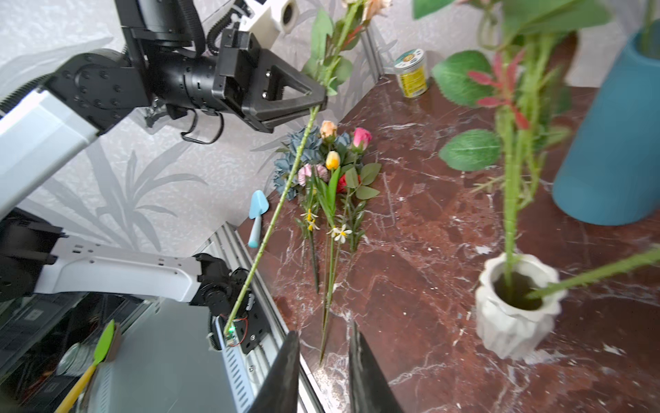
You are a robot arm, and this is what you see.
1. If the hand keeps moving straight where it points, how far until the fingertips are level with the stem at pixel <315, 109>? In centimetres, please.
approx. 22.0 cm
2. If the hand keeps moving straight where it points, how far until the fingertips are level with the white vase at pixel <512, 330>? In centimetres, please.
approx. 7.2 cm
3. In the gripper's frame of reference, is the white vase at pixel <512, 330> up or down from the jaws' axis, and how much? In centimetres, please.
down 8.7 cm
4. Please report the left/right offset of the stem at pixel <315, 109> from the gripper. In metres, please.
left 0.011 m
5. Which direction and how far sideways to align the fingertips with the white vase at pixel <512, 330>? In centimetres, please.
right 16.1 cm
